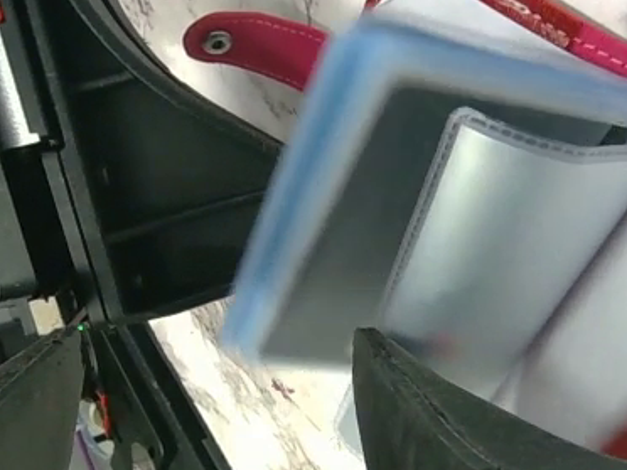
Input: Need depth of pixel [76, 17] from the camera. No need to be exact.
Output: 16 cm
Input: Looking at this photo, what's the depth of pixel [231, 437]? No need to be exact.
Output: 31 cm
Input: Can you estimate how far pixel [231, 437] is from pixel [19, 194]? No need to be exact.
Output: 19 cm
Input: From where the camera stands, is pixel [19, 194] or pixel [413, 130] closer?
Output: pixel [413, 130]
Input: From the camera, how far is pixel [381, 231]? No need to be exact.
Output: 14 cm
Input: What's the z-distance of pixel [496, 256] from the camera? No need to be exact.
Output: 13 cm
